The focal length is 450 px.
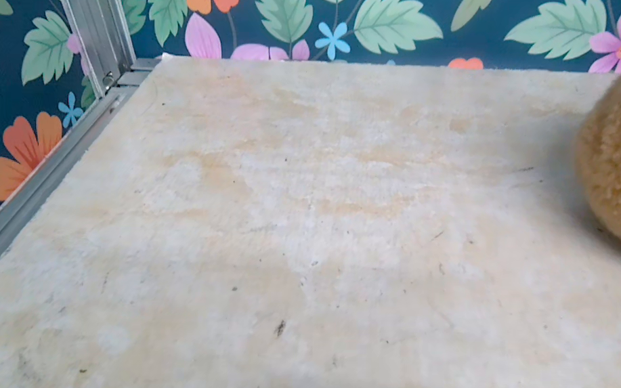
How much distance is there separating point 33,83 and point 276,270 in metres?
0.270

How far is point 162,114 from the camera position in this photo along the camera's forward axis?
0.385 metres

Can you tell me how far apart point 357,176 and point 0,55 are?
0.275 m

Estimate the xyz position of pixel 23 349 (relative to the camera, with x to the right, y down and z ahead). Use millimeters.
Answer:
(-138, 70, 212)

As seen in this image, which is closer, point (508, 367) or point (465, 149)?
point (508, 367)

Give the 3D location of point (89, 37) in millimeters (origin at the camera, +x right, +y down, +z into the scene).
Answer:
(-200, -130, 430)

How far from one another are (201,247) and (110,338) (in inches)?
2.60

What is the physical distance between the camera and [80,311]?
227mm

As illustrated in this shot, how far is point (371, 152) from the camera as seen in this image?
12.63 inches

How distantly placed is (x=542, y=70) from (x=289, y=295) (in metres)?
0.331

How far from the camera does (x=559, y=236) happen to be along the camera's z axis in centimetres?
24.8

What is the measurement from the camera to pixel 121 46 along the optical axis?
1.506 feet

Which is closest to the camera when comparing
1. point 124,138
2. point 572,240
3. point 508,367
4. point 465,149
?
point 508,367

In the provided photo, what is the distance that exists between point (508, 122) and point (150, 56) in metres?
0.352

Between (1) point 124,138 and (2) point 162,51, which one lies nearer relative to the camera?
(1) point 124,138

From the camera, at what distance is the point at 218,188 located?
29.8 centimetres

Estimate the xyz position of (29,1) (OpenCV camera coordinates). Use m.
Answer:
(-0.219, -0.139, 0.372)

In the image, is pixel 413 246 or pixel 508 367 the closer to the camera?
pixel 508 367

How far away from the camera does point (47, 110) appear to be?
387 mm

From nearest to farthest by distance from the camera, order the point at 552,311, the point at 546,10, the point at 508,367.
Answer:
1. the point at 508,367
2. the point at 552,311
3. the point at 546,10

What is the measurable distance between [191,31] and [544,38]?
1.078 feet

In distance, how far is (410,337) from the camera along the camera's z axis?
0.668ft

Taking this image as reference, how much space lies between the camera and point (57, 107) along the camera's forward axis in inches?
15.62
